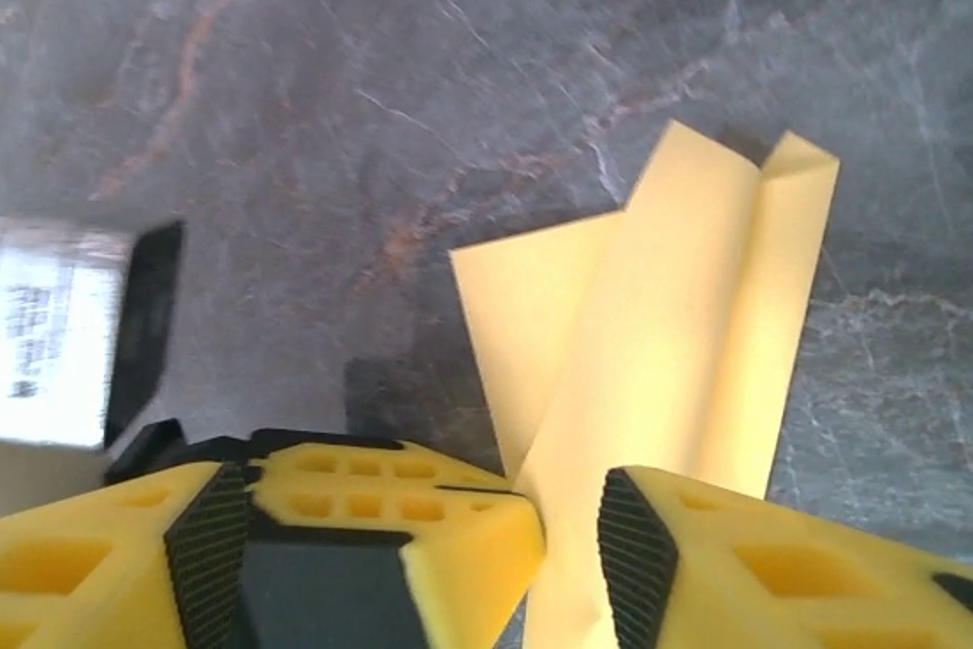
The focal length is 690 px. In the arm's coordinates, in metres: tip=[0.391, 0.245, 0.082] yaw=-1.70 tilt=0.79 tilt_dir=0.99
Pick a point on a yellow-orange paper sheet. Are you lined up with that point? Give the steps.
Yellow-orange paper sheet: pixel (634, 333)
Where the gripper would land if it went straight down: (624, 381)
Offset right in the image ≈ 0.001 m
Offset up in the image ≈ 0.010 m
Image right, in the arm's axes = (cos(yaw), sin(yaw)) = (cos(-1.70), sin(-1.70)) = (-0.129, -0.992)
Image up, in the arm's axes = (-sin(yaw), cos(yaw)) = (0.992, -0.129)
Move = offset right · image right + offset up · image up = 0.001 · (-0.129, -0.992) + 0.010 · (0.992, -0.129) = (0.010, -0.002) m
Goal = tip + move = (0.391, 0.245) + (0.010, -0.002) = (0.401, 0.243) m
Distance to move = √(0.010² + (-0.002)²) = 0.010 m
Lined up (within 0.02 m)? 0.010 < 0.02, so yes
